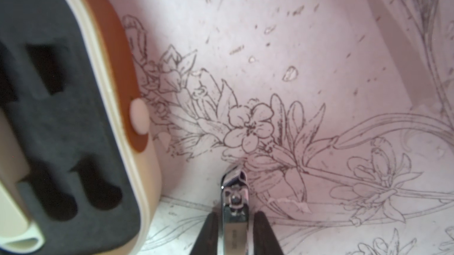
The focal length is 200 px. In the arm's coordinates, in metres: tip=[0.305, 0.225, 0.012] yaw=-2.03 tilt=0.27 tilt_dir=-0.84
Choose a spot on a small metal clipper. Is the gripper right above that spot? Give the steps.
Small metal clipper: pixel (235, 233)
Spot straight below the gripper: (237, 224)
Gap right in the picture ≈ -0.001 m
Gap up in the picture ≈ 0.002 m
Picture right, in the arm's axes = (cos(yaw), sin(yaw)) = (cos(-2.03), sin(-2.03)) = (-0.443, -0.896)
Picture up, in the arm's axes = (-sin(yaw), cos(yaw)) = (0.896, -0.443)
Move = gap right * picture right + gap up * picture up = -0.001 * (-0.443, -0.896) + 0.002 * (0.896, -0.443) = (0.002, 0.000) m
Target = tip + move = (0.305, 0.225) + (0.002, 0.000) = (0.307, 0.225) m
Length of the move = sqrt(0.002^2 + 0.000^2) = 0.002 m
Lined up (within 0.02 m)? 0.002 < 0.02, so yes
